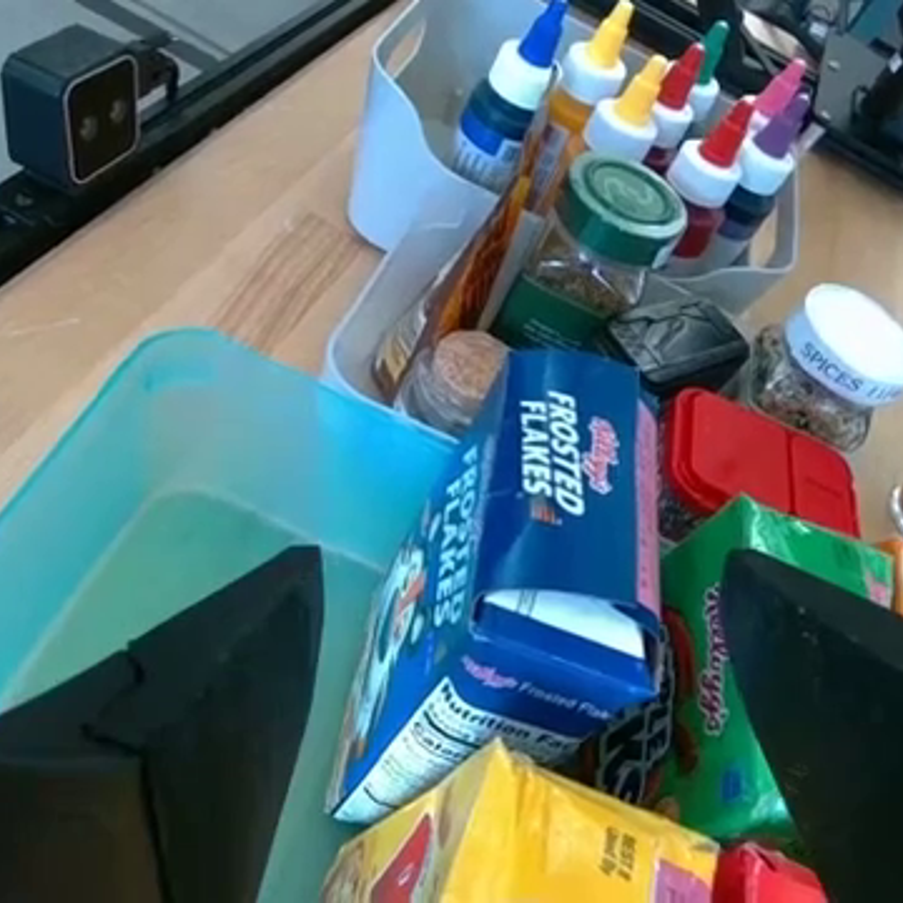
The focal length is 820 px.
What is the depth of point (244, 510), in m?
0.278
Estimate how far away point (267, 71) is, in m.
0.433
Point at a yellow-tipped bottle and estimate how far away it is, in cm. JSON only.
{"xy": [590, 66], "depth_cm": 33.7}
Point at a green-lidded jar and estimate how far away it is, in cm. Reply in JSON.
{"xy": [618, 221], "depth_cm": 26.3}
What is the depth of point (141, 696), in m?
0.066
